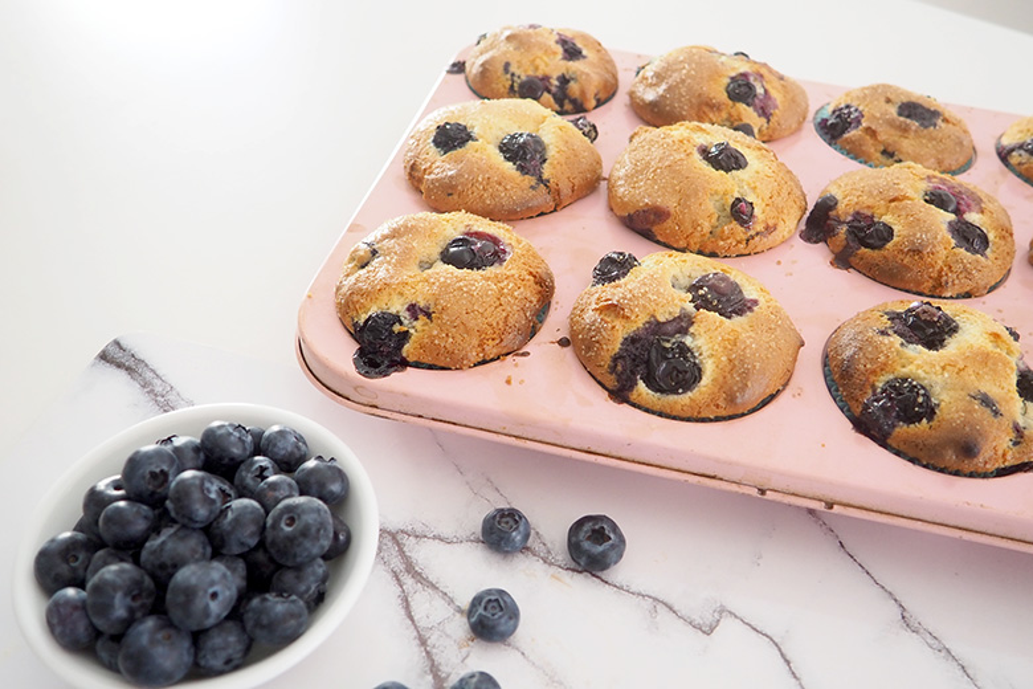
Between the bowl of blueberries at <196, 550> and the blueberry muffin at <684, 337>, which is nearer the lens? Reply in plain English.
The bowl of blueberries is nearer the lens.
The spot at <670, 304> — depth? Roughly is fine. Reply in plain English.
Looks like 382 millimeters.
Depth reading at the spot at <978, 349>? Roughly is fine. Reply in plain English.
The depth is 373 millimeters.
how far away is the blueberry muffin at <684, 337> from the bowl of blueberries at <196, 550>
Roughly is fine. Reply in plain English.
Best guess: 167 millimeters.
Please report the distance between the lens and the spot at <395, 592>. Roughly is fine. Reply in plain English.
The spot at <395, 592> sits about 352 millimeters away.
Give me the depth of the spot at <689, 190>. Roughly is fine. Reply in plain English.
Approximately 426 millimeters.
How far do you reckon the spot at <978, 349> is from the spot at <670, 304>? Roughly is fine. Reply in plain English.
approx 99 millimeters
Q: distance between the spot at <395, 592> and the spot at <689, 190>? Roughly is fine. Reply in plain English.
Somewhere around 181 millimeters.
